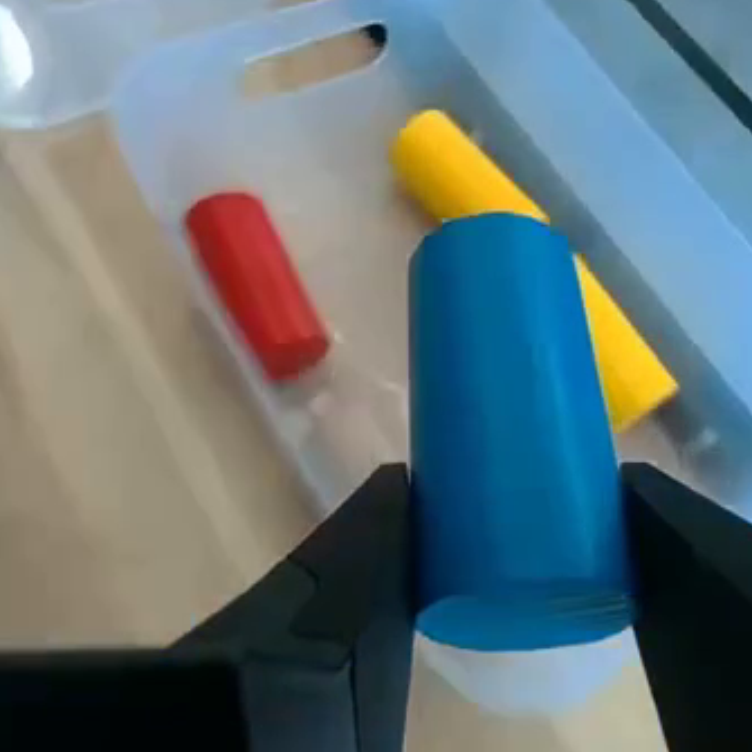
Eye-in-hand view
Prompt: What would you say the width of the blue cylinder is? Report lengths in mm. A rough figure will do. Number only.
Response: 26

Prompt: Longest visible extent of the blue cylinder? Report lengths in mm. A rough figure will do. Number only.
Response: 62

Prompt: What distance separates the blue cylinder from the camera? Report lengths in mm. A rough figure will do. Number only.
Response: 82

